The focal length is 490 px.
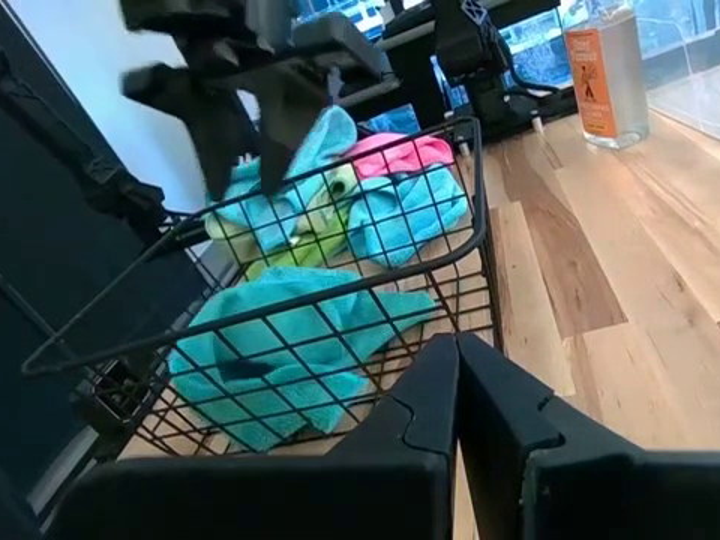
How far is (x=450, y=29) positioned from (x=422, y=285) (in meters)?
0.374

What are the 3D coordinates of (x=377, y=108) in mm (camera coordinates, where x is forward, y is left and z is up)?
(1168, -45, 387)

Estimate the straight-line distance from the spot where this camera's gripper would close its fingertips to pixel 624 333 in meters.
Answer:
0.232

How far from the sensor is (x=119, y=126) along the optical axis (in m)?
3.095

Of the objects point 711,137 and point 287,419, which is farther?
point 711,137

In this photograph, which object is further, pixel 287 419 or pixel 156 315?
pixel 156 315

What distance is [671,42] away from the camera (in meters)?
0.455

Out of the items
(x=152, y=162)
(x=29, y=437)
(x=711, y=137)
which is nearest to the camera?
(x=711, y=137)

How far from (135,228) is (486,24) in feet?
2.155

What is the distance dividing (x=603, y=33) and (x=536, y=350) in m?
0.341

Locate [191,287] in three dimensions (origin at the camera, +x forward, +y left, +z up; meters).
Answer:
(2.991, 0.981, -0.103)

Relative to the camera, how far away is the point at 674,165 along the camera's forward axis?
42.7cm

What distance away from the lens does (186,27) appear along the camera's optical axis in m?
0.318

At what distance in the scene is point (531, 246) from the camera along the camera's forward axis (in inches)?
16.48

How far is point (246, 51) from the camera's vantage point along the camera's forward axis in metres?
0.327

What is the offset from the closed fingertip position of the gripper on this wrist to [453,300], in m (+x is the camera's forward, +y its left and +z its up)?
(0.290, -0.056, -0.007)

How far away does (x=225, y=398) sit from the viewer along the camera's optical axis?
32.4 centimetres

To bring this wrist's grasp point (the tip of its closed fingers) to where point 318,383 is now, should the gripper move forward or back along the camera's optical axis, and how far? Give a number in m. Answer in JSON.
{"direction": "forward", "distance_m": 0.203}

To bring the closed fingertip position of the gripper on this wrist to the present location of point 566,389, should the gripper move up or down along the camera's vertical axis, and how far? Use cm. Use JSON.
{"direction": "down", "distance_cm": 5.2}

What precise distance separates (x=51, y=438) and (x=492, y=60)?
233.0 centimetres

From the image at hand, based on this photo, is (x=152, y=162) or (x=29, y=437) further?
(x=152, y=162)

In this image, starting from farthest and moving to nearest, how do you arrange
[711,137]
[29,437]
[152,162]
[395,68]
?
[152,162] → [29,437] → [395,68] → [711,137]

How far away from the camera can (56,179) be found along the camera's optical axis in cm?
234.5

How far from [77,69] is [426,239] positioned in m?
3.147

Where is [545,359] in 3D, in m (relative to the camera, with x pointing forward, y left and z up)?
(0.301, -0.120, -0.058)

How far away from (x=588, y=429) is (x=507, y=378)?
1.9 cm

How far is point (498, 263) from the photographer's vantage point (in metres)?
0.418
